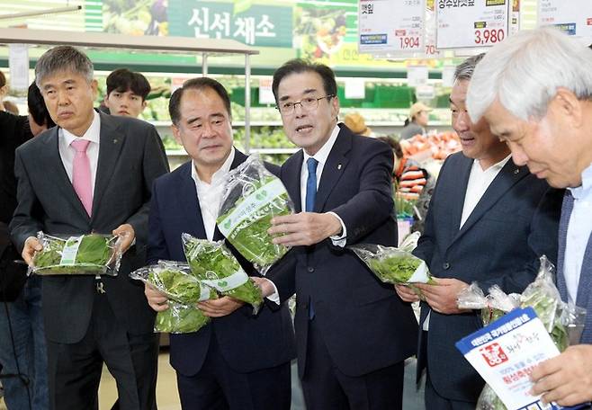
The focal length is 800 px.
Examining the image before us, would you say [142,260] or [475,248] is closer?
[475,248]

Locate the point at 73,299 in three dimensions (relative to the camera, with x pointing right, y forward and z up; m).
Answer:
(-0.94, 3.40, -0.40)

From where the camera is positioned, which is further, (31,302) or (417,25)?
(417,25)

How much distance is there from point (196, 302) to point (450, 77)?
7055 mm

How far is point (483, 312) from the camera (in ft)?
7.18

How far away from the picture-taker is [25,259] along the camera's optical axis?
129 inches

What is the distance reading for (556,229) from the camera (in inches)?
89.4

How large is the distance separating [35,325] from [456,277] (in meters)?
2.72

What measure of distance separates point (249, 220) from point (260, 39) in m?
8.69

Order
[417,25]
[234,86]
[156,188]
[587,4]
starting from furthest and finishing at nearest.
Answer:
1. [234,86]
2. [417,25]
3. [587,4]
4. [156,188]

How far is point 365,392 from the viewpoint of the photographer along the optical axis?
2938mm

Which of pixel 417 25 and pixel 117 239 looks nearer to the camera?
pixel 117 239

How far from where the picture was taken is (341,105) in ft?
35.3

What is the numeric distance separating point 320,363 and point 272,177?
80cm

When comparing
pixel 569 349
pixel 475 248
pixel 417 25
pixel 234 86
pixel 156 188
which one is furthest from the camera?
pixel 234 86

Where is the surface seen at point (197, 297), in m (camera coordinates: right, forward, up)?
(-0.34, 2.79, -0.32)

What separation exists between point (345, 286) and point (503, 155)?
2.46ft

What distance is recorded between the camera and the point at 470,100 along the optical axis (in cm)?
187

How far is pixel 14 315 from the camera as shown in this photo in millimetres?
4383

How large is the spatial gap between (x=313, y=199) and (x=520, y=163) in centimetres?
120

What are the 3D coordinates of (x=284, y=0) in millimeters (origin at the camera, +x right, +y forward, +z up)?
(-157, 11219, 2858)

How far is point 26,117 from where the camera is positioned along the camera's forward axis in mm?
4625

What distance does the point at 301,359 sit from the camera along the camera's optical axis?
3014 mm
